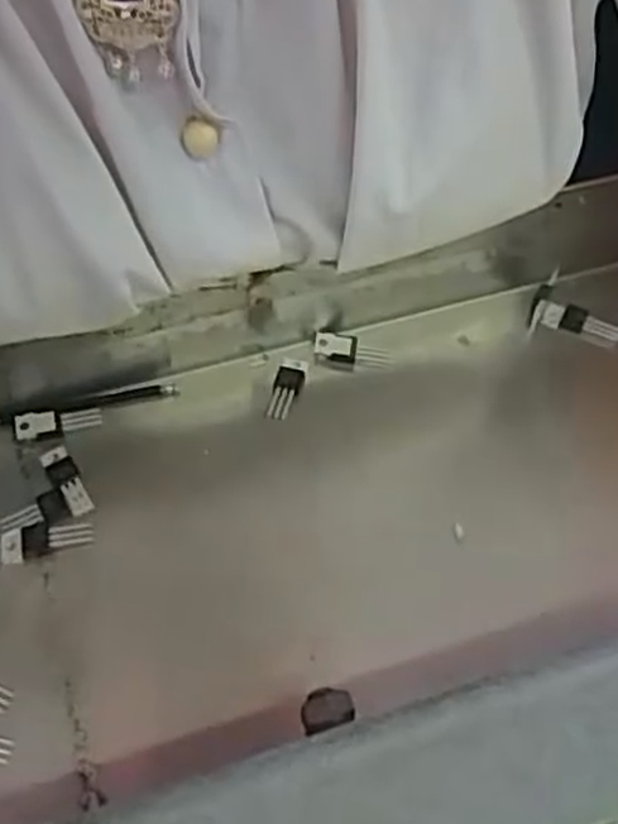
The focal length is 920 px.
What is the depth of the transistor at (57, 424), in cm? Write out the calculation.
Edges: (13, 429), (102, 419)
Physical size ≈ 3.1 cm
Size in the image = √((102 − 13)² + (429 − 419)²) = 90 px
Distance = focal length × physical size / size in the image = 920 × 3.1 / 90 = 31.7 cm
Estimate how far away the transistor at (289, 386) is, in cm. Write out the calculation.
Edges: (294, 360), (279, 420)
Physical size ≈ 2.2 cm
Size in the image = √((294 − 279)² + (420 − 360)²) = 62 px
Distance = focal length × physical size / size in the image = 920 × 2.2 / 62 = 32.6 cm
